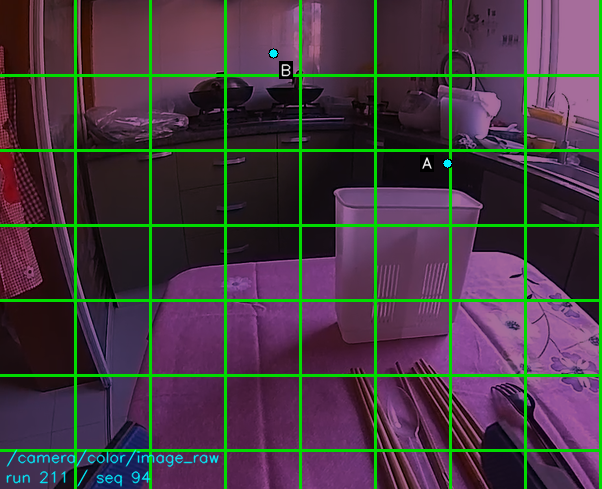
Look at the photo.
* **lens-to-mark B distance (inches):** 85
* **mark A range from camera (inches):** 53
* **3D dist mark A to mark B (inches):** 53
